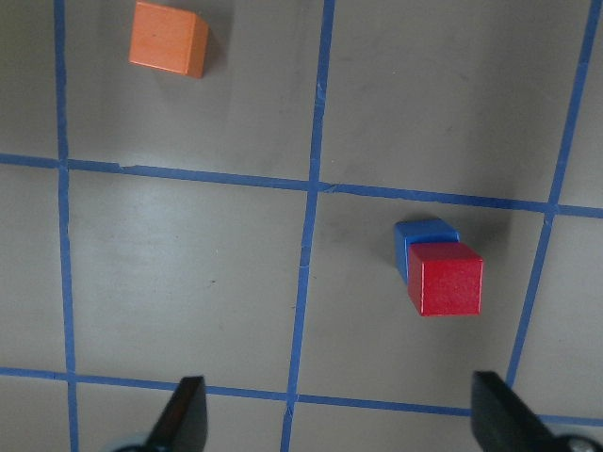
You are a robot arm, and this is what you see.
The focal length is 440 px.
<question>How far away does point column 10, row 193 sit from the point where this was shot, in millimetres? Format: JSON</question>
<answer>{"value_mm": 431}</answer>
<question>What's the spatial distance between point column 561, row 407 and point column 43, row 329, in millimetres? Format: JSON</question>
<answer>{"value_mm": 573}</answer>
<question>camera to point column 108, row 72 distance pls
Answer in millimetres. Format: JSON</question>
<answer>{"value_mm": 403}</answer>
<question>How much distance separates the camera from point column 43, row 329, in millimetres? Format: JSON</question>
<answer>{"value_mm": 467}</answer>
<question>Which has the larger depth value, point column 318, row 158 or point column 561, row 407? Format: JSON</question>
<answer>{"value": "point column 561, row 407"}</answer>
